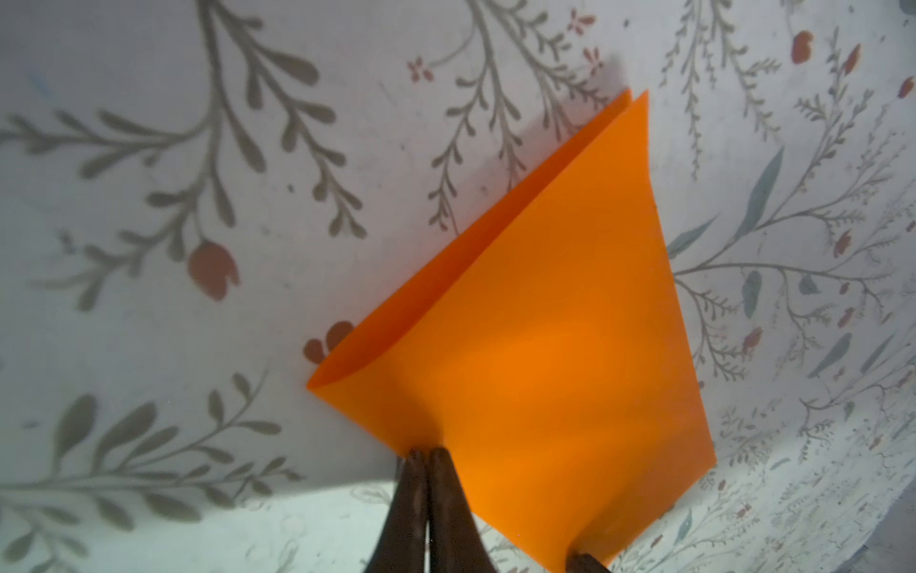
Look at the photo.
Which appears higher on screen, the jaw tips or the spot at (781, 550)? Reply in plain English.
The jaw tips are higher in the photo.
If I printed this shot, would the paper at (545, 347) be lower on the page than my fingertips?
No.
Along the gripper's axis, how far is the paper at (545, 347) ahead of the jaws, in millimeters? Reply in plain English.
The forward offset of the paper at (545, 347) from the gripper's fingertips along the gripper's pointing direction is 16 millimeters.
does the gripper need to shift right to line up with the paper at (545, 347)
yes
